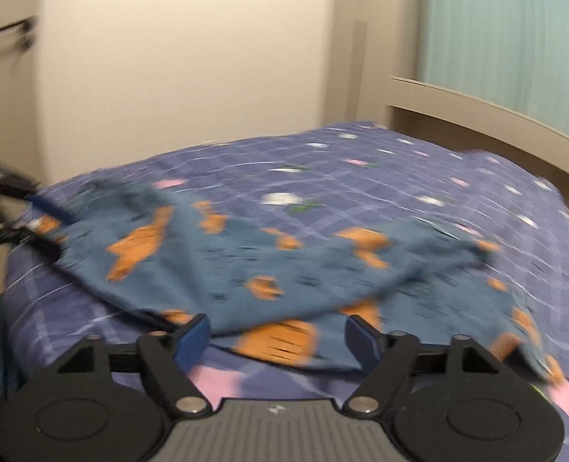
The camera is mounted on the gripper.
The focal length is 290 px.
Operator: The surface at (224, 149) is how far from the camera? Roughly is fine.
Robot: Roughly 0.7m from the viewpoint.
Operator: The surface at (285, 155) is how far from the camera? Roughly is fine.
Robot: Roughly 0.7m from the viewpoint.
Operator: The surface at (455, 89) is how far from the camera? Roughly is fine.
Robot: Roughly 1.7m from the viewpoint.
Operator: The surface at (390, 36) is how far from the camera? Roughly is fine.
Robot: Roughly 1.5m from the viewpoint.
